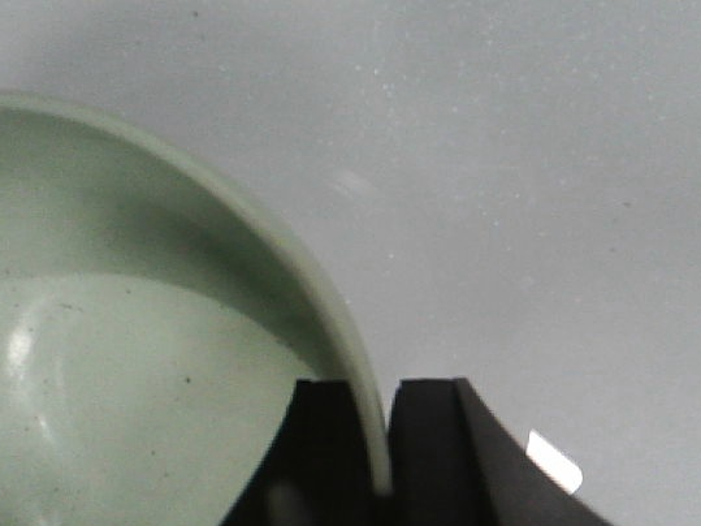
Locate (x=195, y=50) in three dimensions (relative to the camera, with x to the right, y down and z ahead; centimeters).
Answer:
(-3.9, -5.4, 16.3)

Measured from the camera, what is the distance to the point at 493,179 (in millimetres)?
151

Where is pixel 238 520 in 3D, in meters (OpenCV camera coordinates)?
(-0.013, 0.030, 0.077)

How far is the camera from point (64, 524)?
148 millimetres

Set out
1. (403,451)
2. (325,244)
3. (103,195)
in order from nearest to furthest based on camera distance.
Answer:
(403,451) → (103,195) → (325,244)

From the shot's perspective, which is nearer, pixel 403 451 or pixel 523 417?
pixel 403 451

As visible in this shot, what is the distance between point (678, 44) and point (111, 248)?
136 millimetres

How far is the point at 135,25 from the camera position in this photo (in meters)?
0.165

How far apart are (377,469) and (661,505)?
98mm

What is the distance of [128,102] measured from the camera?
167 millimetres

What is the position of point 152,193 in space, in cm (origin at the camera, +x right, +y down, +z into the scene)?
(-4.2, -1.5, 13.9)

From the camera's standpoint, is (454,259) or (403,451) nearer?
(403,451)

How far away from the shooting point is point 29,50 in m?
0.172

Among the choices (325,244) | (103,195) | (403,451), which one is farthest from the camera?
(325,244)

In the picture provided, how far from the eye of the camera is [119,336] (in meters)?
0.151

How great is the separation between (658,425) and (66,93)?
170mm

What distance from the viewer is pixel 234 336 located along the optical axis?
149 mm

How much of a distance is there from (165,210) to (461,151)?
0.228 feet

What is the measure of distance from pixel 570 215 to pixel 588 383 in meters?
0.041

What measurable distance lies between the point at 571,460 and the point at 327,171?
0.304 ft

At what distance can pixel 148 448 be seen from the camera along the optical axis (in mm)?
151

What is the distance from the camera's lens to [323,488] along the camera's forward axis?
8.2 cm
